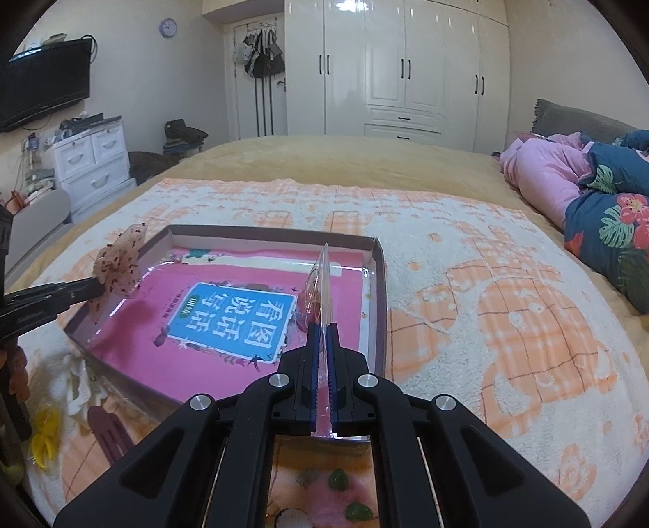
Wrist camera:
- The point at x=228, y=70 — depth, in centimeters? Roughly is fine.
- 240 centimeters
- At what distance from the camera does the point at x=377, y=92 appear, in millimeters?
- 2026 millimeters
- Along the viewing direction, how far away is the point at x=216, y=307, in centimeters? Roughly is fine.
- 24 centimeters
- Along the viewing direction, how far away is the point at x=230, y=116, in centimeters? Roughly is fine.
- 280 centimeters
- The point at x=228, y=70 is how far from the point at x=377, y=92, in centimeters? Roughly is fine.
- 199 centimeters
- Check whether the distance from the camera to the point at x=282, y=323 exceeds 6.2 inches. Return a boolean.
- True
